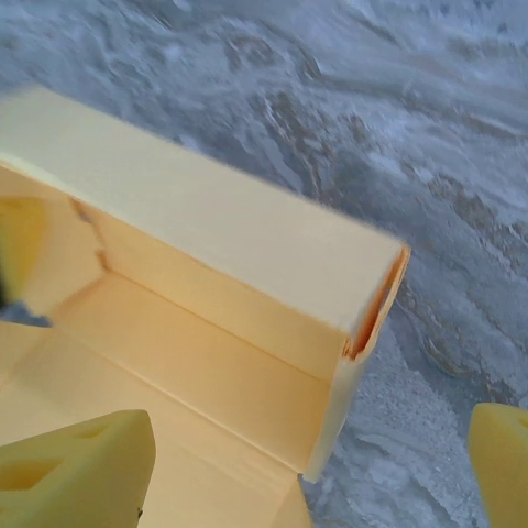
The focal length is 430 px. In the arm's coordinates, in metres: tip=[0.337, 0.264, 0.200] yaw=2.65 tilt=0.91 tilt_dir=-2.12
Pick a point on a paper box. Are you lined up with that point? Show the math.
Paper box: pixel (195, 209)
Where the gripper would land if it went straight down: (295, 452)
Offset right in the image ~ -0.032 m
Offset up in the image ~ 0.059 m
Image right, in the arm's axes = (cos(yaw), sin(yaw)) = (cos(2.65), sin(2.65)) = (-0.882, 0.472)
Image up, in the arm's axes = (-sin(yaw), cos(yaw)) = (-0.472, -0.882)
Move = offset right * image right + offset up * image up = -0.032 * (-0.882, 0.472) + 0.059 * (-0.472, -0.882) = (0.000, -0.067) m
Goal = tip + move = (0.337, 0.264) + (0.000, -0.067) = (0.337, 0.197) m
Length of the move = sqrt(0.000**2 + (-0.067)**2) = 0.067 m
Lined up (within 0.02 m)? 0.067 >= 0.02, so no
